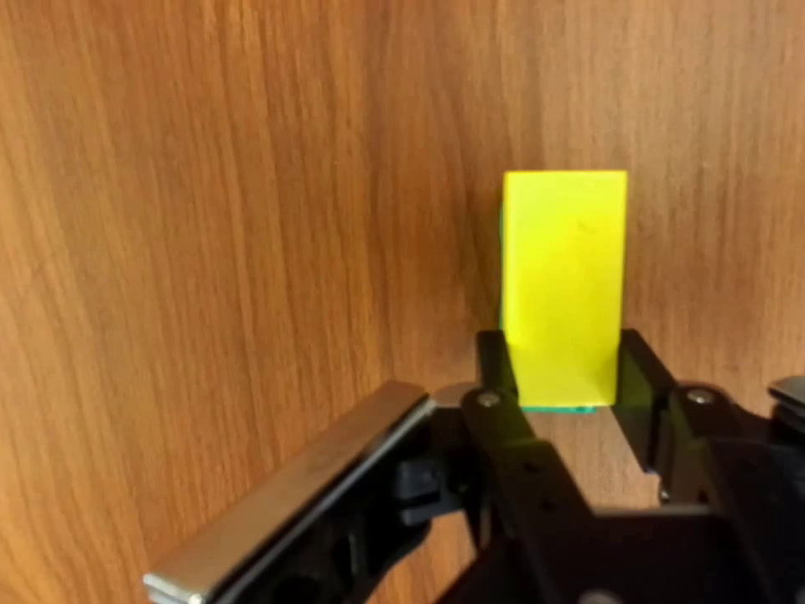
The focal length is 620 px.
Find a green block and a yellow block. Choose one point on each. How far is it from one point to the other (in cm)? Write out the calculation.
Green block: pixel (559, 403), depth ~ 15.9 cm
Yellow block: pixel (564, 268), depth ~ 15.1 cm
Gap in the image plane ~ 3.5 cm
Depth gap = 15.9 - 15.1 = 0.8 cm
Total distance = sqrt(gap in the image plane**2 + depth gap**2) = sqrt(3.5**2 + 0.8**2) = 3.6 cm
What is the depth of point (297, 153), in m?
0.19
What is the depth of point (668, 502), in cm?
12.8
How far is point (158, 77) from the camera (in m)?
0.19
